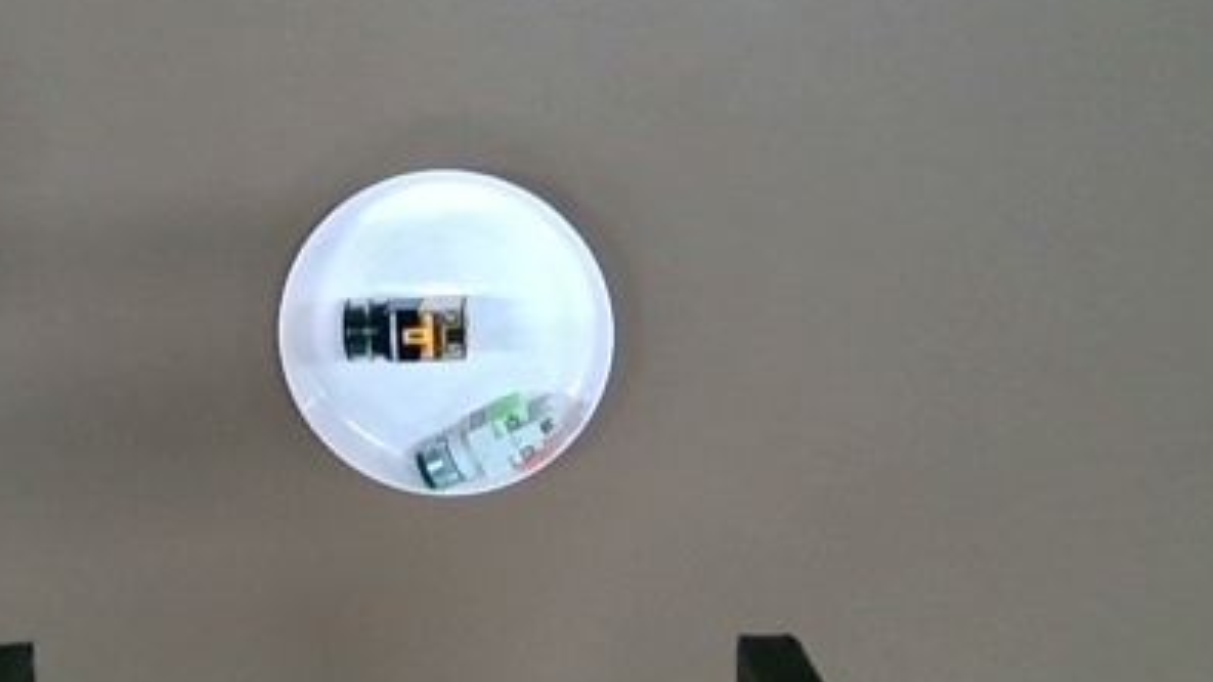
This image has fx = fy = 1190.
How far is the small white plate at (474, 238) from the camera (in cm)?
66.0
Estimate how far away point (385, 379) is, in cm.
67.3
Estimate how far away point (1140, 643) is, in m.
0.689
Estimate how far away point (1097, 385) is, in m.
0.665
